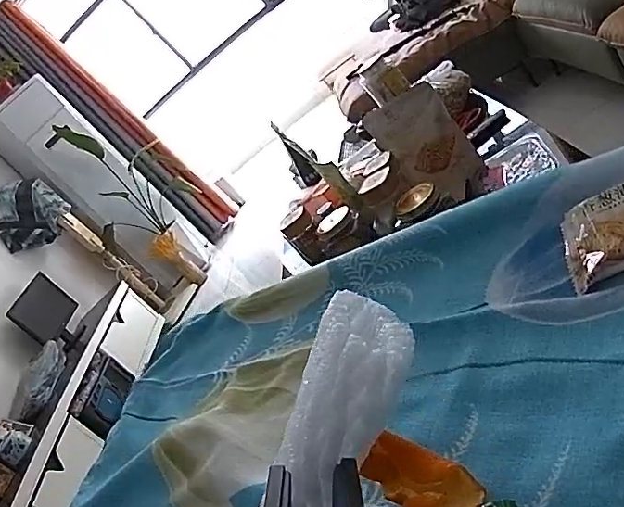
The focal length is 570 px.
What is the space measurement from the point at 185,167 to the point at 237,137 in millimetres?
1229

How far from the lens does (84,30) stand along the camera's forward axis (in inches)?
171.69

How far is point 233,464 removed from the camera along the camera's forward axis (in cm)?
26.6

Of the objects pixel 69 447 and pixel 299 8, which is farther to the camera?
pixel 299 8

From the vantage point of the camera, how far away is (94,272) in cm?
328.9

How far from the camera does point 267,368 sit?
13.44 inches

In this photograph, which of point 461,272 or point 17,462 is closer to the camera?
point 461,272

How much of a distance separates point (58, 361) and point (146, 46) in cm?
313.5

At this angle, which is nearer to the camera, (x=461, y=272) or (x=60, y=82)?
(x=461, y=272)

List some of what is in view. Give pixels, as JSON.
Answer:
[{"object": "white foam net sleeve", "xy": [350, 379]}]

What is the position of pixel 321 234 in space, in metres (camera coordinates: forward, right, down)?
(1.102, 0.018, -0.036)

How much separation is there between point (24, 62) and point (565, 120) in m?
3.208

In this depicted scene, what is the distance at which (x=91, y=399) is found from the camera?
2.214 meters

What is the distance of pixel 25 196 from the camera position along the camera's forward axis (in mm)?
2955

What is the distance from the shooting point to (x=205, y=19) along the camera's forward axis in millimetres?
4515

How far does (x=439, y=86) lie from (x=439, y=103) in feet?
1.167

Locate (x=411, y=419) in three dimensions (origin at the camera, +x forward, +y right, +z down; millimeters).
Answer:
(226, 41, 68)

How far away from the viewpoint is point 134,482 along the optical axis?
0.336 metres
